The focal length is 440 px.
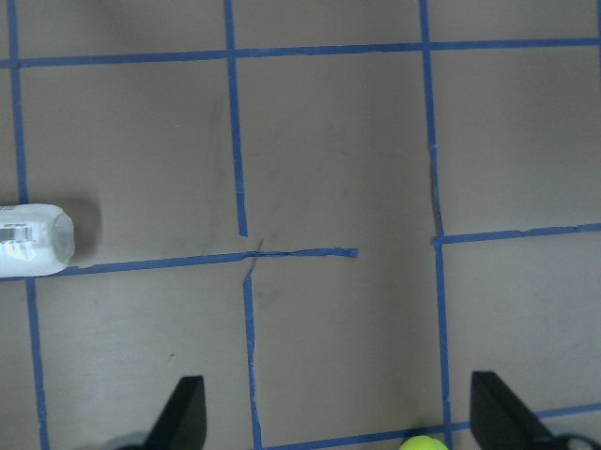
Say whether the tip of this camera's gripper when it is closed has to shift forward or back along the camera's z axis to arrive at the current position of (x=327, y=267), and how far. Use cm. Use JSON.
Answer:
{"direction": "forward", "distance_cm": 36.7}

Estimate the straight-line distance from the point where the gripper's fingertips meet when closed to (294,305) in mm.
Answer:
367

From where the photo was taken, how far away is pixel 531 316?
1.819ft

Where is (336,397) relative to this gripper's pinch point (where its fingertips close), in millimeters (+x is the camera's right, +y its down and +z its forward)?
(30, 152, 371)

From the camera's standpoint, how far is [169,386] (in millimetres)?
512

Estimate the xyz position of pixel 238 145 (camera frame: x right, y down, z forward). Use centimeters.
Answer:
(-7.4, -9.6, 51.5)

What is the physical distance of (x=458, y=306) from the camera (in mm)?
545

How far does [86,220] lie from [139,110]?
0.141m

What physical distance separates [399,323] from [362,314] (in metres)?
0.049

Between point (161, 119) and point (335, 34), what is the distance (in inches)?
9.11

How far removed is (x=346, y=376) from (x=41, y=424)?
1.172 ft

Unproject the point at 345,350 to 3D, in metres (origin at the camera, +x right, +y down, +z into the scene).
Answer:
(0.053, 0.151, 0.532)

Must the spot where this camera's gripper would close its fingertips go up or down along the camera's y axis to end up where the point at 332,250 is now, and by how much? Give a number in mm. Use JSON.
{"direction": "up", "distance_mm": 28}

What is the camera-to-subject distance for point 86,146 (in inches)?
19.62

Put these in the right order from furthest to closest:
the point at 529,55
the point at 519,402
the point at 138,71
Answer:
the point at 529,55
the point at 138,71
the point at 519,402

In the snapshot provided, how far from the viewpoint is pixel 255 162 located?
1.698ft

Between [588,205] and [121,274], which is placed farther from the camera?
[588,205]

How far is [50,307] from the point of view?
1.633 ft

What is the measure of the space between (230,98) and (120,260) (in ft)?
0.747

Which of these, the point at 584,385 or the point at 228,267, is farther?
the point at 584,385

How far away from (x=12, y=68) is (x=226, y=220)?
29.4 cm

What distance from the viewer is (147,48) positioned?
0.503 meters

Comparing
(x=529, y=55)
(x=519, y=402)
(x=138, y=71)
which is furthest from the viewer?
(x=529, y=55)

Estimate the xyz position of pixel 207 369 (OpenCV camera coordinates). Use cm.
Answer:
(-11.2, 17.0, 51.6)

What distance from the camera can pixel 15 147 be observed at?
0.491m

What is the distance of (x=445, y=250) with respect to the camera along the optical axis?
0.542m

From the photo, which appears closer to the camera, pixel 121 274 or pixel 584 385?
pixel 121 274
